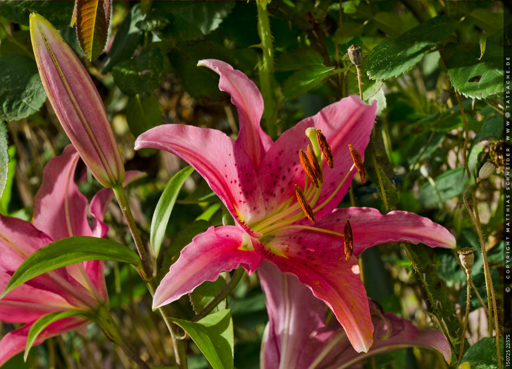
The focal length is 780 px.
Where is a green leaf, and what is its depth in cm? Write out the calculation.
Location: (167, 208)
Opposite edges: (153, 254), (188, 166)
Size in pixels = √((188 - 153)² + (254 - 166)²) = 95 px
Physical size ≈ 5.1 cm
Depth = focal length · physical size / size in pixels = 780 · 5.1 / 95 = 41.9 cm
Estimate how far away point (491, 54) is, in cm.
44.7
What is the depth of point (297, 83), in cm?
44.8
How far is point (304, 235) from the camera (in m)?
0.417
